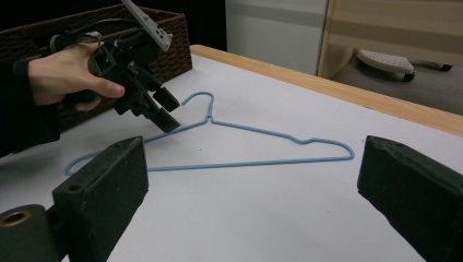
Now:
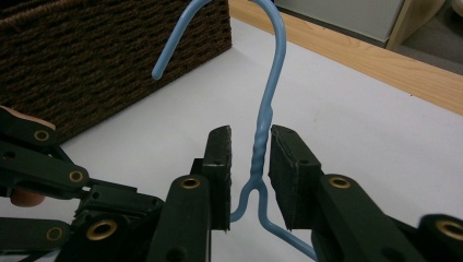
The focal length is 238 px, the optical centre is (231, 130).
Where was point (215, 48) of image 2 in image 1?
[182, 68]
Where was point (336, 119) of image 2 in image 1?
[249, 94]
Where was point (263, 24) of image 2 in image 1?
[212, 57]
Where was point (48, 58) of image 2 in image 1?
hidden
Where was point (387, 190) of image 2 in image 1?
[269, 117]
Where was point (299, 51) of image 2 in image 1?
[232, 68]
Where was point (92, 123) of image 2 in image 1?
[109, 106]
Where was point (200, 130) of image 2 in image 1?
hidden
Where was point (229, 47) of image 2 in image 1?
[191, 68]
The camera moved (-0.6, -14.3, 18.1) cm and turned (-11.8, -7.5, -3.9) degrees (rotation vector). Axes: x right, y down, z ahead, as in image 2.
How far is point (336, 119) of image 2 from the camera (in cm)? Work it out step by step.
Match in image 1: (249, 94)
Lens distortion: small
With the camera's turn undone = (249, 94) rotated by (11.8, 7.5, 3.9) degrees = (287, 43)
Shift in y = 43 - 119 = -76 px
Pixels from centre = 43 - 130 = -87 px
Depth = (focal length · move down - pixels from centre · move ahead) / shift = (238 · (-14.3) - (-87) · 18.1) / (-76) = (-3403.4 - (-1574.7)) / (-76) = -1828.7 / (-76) = 24.1 cm
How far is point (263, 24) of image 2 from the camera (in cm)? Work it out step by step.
Match in image 1: (212, 57)
Lens distortion: small
With the camera's turn undone = (212, 57) rotated by (11.8, 7.5, 3.9) degrees = (250, -1)
Shift in y = -1 - 24 = -25 px
Pixels from centre = -1 - 130 = -131 px
Depth = (focal length · move down - pixels from centre · move ahead) / shift = (238 · (-14.3) - (-131) · 18.1) / (-25) = (-3403.4 - (-2371.1)) / (-25) = -1032.3 / (-25) = 41.3 cm
